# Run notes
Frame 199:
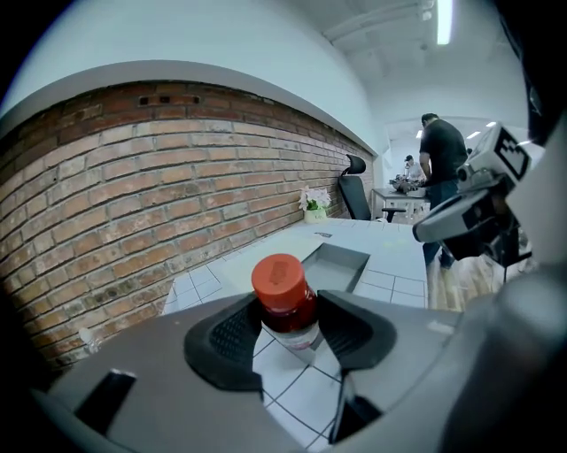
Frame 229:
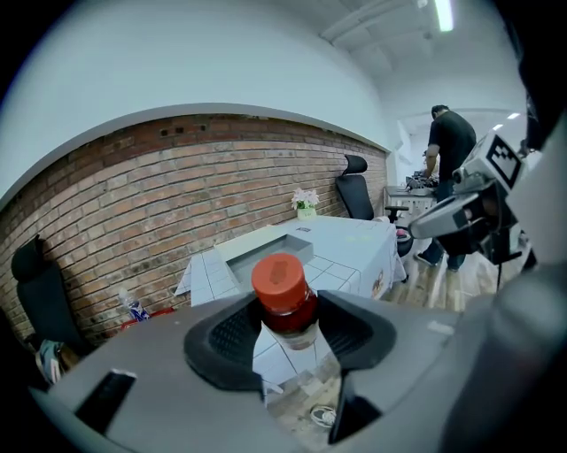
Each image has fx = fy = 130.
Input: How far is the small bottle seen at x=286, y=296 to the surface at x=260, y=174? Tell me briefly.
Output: That's roughly 79.1 cm.
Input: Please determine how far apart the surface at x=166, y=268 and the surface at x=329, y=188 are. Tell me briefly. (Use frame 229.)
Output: Roughly 129.4 cm.
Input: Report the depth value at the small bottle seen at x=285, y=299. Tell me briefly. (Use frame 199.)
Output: It's roughly 6.2 cm from the lens.
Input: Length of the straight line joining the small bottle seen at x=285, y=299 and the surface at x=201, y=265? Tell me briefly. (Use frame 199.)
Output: Straight line: 50.3 cm.
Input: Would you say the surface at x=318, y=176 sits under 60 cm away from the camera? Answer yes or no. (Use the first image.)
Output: no
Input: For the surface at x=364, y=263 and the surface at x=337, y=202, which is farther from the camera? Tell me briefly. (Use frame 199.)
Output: That would be the surface at x=337, y=202.
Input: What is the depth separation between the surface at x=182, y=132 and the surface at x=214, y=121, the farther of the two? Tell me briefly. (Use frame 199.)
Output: That's about 6.8 cm.
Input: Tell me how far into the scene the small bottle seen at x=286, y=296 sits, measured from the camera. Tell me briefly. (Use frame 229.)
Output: About 6.1 cm.
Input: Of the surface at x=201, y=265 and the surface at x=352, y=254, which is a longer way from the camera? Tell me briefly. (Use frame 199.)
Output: The surface at x=201, y=265 lies farther out.
